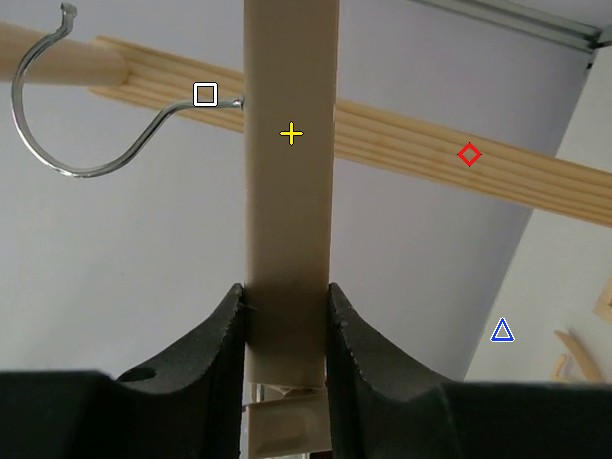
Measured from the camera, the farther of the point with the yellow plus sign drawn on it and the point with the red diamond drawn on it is the point with the red diamond drawn on it.
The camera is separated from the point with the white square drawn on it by 328 mm.
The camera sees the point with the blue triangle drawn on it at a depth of 659 mm.
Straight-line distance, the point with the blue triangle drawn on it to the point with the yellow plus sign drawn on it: 650 mm.
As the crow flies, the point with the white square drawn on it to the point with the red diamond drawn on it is 225 mm.
